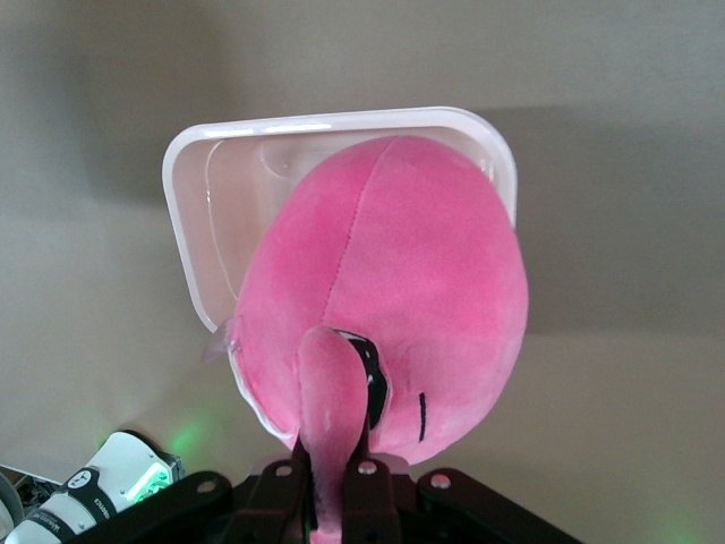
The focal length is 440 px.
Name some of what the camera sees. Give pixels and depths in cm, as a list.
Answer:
- toy (398, 283): 17.1 cm

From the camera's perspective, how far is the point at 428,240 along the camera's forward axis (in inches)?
7.16

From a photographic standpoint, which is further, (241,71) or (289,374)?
(241,71)

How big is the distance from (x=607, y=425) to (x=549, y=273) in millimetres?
212

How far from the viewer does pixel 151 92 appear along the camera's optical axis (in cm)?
55.5

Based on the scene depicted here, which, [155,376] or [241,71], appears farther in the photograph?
[155,376]

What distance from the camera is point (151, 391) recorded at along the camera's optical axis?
80.2 cm

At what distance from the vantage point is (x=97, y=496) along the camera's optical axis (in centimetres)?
78.2

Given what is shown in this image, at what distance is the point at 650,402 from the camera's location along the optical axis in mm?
499

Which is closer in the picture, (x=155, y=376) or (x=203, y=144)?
(x=203, y=144)

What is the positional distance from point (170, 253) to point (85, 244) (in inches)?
6.87

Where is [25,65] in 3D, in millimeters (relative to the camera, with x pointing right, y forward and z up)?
(-472, 605, 290)

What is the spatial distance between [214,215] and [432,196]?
35.3 cm

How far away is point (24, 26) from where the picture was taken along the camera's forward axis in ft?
1.905

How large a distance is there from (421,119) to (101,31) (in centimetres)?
47.3

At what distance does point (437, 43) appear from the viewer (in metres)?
0.429

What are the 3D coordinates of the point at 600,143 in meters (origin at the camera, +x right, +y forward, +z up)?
(0.226, 0.417, 0.125)

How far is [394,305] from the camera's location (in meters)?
0.166
